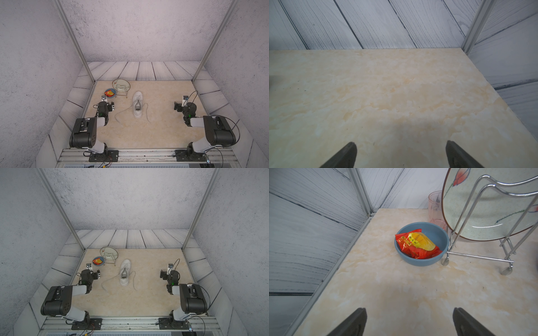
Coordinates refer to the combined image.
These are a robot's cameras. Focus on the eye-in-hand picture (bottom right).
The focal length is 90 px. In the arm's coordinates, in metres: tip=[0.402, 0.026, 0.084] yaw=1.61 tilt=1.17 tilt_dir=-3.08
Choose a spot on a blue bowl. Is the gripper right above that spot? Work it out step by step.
Blue bowl: pixel (422, 261)
Spot straight below the gripper: (409, 322)
Error right in the image ≈ 0.026 m
Error up in the image ≈ 0.083 m
Image right, in the arm's axes = (cos(yaw), sin(yaw)) = (cos(1.61), sin(1.61)) = (-0.039, 0.999)
Image up, in the arm's axes = (-sin(yaw), cos(yaw)) = (-0.999, -0.039)
Move = error right × image right + error up × image up = 0.026 × (-0.039, 0.999) + 0.083 × (-0.999, -0.039) = (-0.084, 0.023) m
Goal = tip + move = (0.402, 0.026) + (-0.084, 0.023) = (0.318, 0.049) m
Distance to move = √((-0.084)² + 0.023²) = 0.087 m
Lined up (within 0.02 m)? 0.087 ≥ 0.02, so no
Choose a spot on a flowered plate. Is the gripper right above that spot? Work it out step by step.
Flowered plate: pixel (487, 215)
Spot straight below the gripper: (409, 322)
Error right in the image ≈ 0.154 m
Error up in the image ≈ 0.148 m
Image right, in the arm's axes = (cos(yaw), sin(yaw)) = (cos(1.61), sin(1.61)) = (-0.039, 0.999)
Image up, in the arm's axes = (-sin(yaw), cos(yaw)) = (-0.999, -0.039)
Move = error right × image right + error up × image up = 0.154 × (-0.039, 0.999) + 0.148 × (-0.999, -0.039) = (-0.154, 0.148) m
Goal = tip + move = (0.402, 0.026) + (-0.154, 0.148) = (0.248, 0.174) m
Distance to move = √((-0.154)² + 0.148²) = 0.214 m
Lined up (within 0.02 m)? 0.214 ≥ 0.02, so no
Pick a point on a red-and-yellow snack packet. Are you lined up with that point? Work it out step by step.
Red-and-yellow snack packet: pixel (415, 245)
Spot straight below the gripper: (409, 322)
Error right in the image ≈ 0.018 m
Error up in the image ≈ 0.119 m
Image right, in the arm's axes = (cos(yaw), sin(yaw)) = (cos(1.61), sin(1.61)) = (-0.039, 0.999)
Image up, in the arm's axes = (-sin(yaw), cos(yaw)) = (-0.999, -0.039)
Move = error right × image right + error up × image up = 0.018 × (-0.039, 0.999) + 0.119 × (-0.999, -0.039) = (-0.120, 0.013) m
Goal = tip + move = (0.402, 0.026) + (-0.120, 0.013) = (0.282, 0.039) m
Distance to move = √((-0.120)² + 0.013²) = 0.121 m
Lined up (within 0.02 m)? 0.121 ≥ 0.02, so no
